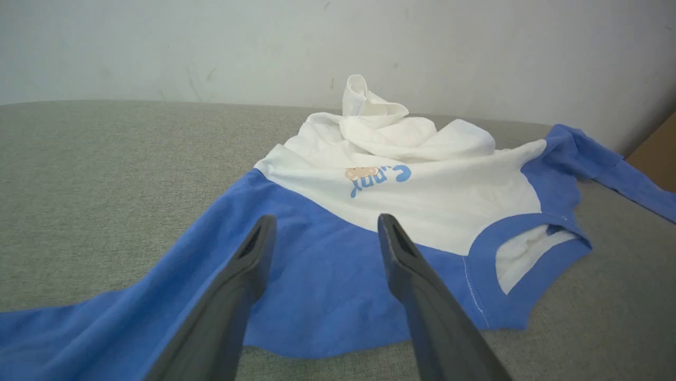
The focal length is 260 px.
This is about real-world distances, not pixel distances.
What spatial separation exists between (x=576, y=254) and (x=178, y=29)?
596mm

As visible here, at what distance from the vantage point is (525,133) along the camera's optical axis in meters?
0.432

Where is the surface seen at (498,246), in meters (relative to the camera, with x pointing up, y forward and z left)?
(-0.051, 0.211, -0.131)

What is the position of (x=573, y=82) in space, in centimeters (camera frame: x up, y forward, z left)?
(25.3, 62.6, -58.9)

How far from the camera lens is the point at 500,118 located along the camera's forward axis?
25.94 inches

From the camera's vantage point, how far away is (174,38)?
41.9 centimetres

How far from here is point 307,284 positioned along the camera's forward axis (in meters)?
0.165

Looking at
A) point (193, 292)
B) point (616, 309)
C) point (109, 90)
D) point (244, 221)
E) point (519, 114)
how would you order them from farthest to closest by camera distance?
1. point (519, 114)
2. point (109, 90)
3. point (616, 309)
4. point (244, 221)
5. point (193, 292)

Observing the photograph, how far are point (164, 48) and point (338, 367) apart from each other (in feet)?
1.704

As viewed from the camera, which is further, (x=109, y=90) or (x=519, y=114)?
(x=519, y=114)

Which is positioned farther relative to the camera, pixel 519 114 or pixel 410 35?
pixel 519 114

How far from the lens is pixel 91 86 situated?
0.439 m

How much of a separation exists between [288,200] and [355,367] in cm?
11.6

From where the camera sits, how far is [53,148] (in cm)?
24.4

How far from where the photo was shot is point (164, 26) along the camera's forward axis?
405 mm

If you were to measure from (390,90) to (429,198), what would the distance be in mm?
384

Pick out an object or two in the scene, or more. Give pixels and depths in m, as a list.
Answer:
- pale wall (316, 47): 0.471 m

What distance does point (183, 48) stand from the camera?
0.432 m
